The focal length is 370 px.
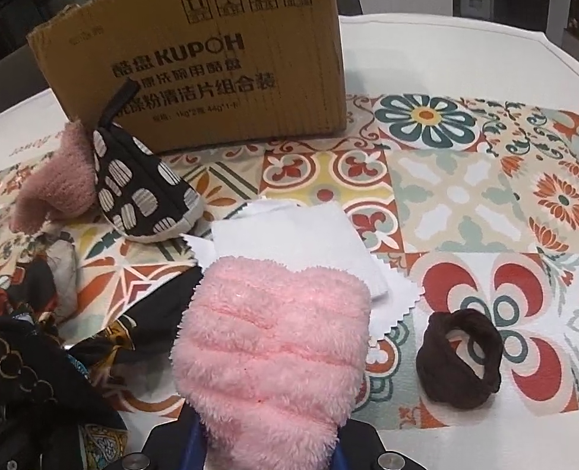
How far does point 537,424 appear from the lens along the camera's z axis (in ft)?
0.425

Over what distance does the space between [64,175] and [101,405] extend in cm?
18.1

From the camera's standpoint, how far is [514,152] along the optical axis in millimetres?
256

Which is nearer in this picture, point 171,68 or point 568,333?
point 568,333

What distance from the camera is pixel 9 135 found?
1.617 ft

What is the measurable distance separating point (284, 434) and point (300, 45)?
0.744ft

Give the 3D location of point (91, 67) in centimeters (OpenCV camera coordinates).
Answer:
(-14.6, -13.6, 23.1)

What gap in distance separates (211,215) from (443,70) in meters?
0.308

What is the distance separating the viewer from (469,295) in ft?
0.595

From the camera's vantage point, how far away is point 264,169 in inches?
10.66

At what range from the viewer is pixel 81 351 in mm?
150

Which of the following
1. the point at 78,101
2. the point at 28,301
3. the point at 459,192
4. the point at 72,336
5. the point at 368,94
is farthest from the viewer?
the point at 368,94

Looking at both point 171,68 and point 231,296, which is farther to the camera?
point 171,68

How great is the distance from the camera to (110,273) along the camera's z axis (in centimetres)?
22.8

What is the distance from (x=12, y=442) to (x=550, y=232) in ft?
1.006

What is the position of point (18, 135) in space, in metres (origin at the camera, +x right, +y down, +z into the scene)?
(-0.437, -0.188, 0.471)

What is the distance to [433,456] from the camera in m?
0.132

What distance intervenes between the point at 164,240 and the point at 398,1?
136.4 centimetres

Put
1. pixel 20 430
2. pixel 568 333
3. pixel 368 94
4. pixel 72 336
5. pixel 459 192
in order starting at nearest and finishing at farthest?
pixel 20 430, pixel 568 333, pixel 72 336, pixel 459 192, pixel 368 94

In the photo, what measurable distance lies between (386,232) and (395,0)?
1328 millimetres

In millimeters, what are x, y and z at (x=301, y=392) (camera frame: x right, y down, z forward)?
(3, 37, 81)

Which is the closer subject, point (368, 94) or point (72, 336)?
point (72, 336)

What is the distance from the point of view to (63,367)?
0.117 m
